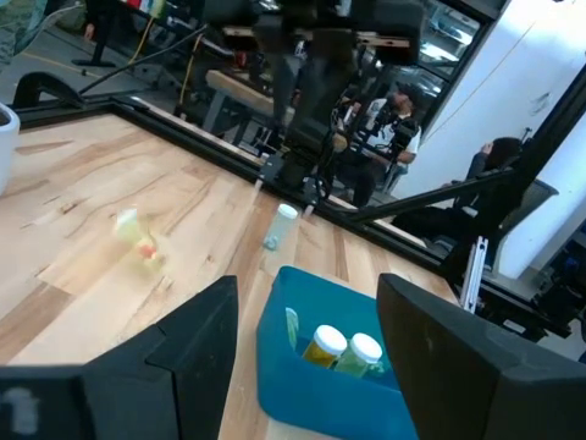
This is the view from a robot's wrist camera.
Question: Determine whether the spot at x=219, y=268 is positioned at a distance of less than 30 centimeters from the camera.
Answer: No.

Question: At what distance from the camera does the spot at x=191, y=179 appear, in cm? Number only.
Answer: 65.3

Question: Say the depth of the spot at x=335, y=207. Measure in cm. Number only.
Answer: 81.0

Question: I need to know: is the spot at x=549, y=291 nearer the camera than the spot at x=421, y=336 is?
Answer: No.

